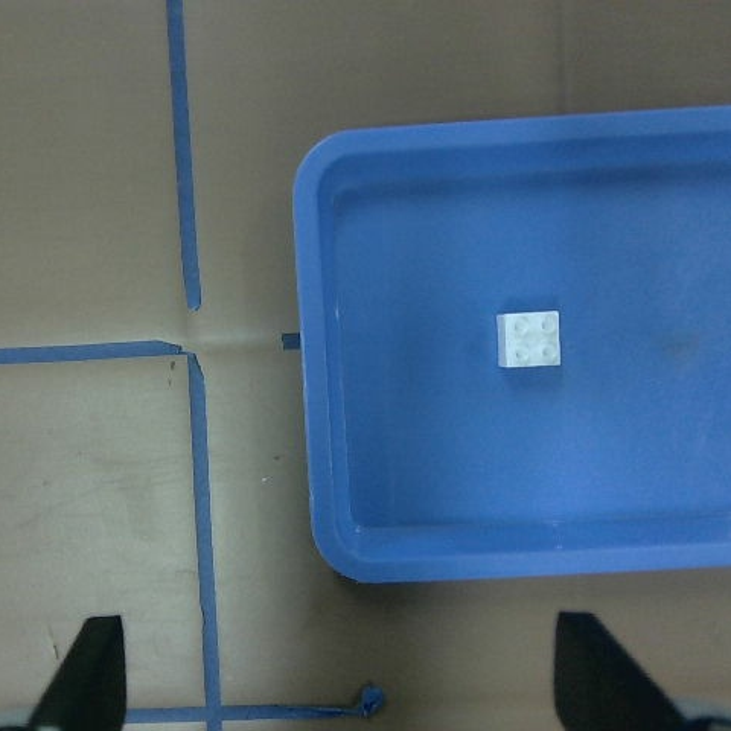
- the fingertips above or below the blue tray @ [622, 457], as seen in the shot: Below.
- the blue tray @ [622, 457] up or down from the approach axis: Down.
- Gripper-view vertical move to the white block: Up.
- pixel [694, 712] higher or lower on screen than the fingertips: Lower.
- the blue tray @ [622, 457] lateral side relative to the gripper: Right.
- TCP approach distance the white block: 294mm.
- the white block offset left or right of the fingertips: 135mm right.
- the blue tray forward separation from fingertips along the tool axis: 293mm.
